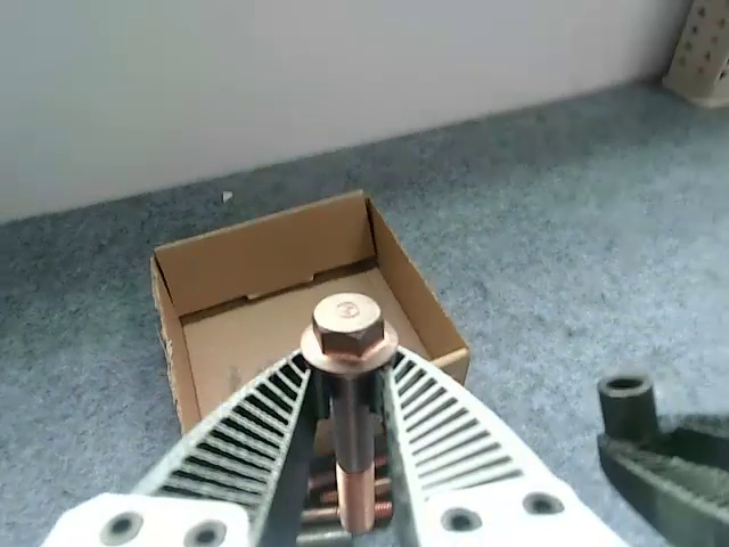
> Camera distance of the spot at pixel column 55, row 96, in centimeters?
about 38.5 cm
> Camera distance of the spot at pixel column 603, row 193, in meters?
about 0.450 m
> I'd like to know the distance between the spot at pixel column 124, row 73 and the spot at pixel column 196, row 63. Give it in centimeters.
about 5.3 cm
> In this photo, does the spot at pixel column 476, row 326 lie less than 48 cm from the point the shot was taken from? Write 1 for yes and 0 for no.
1
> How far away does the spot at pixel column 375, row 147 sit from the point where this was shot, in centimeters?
about 50.2 cm
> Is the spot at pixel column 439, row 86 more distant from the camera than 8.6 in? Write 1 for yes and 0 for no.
1
